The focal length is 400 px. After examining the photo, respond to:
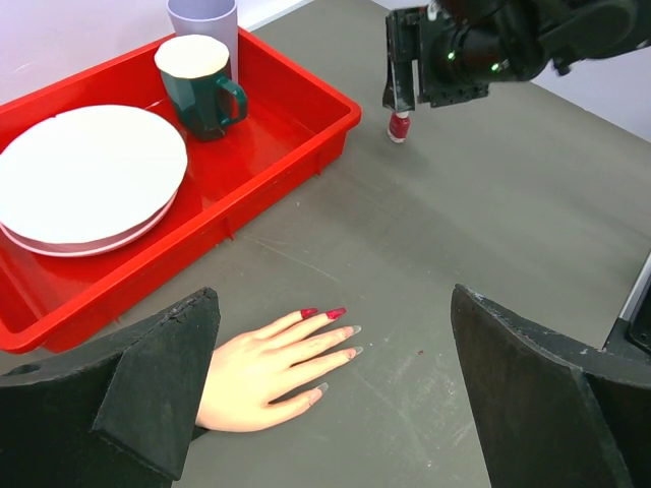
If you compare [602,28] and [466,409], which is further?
[466,409]

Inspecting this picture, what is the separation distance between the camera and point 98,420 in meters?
0.08

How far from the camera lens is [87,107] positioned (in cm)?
49.2

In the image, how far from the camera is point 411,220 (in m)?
0.50

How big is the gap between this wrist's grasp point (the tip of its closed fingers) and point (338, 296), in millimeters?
293

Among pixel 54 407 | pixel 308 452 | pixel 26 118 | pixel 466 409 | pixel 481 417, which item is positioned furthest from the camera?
pixel 26 118

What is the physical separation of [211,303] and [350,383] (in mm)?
281

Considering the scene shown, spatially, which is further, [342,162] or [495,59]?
[342,162]

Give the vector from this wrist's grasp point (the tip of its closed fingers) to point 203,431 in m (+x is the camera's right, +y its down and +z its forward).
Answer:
(-0.111, 0.143, 0.193)

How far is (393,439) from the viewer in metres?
0.37

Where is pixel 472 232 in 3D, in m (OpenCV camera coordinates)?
(0.178, -0.016, 0.499)

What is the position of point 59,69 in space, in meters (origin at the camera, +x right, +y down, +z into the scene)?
(-0.368, -0.238, 0.533)

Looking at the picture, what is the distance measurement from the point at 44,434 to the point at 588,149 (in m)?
0.71

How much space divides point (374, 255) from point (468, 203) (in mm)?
155

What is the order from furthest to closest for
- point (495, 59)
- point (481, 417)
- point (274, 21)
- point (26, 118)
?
point (274, 21) > point (26, 118) > point (495, 59) > point (481, 417)

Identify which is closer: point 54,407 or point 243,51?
point 54,407

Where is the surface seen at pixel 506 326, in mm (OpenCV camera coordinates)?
(45, 21, 102)

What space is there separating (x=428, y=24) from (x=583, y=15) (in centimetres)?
15.2

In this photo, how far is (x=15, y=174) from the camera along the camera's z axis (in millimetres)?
443

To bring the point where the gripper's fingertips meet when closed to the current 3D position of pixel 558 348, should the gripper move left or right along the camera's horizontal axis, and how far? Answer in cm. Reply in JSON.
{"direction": "right", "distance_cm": 5.0}

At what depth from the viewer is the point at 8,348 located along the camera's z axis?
1.010 ft

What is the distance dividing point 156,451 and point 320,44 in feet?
2.37

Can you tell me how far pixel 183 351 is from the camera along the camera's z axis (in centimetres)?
11.7

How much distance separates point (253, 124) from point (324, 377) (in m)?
0.37

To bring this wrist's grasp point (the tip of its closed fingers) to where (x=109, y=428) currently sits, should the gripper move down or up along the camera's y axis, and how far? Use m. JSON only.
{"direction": "down", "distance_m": 0.018}

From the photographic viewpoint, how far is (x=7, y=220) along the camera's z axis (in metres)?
0.41

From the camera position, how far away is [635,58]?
0.58 m
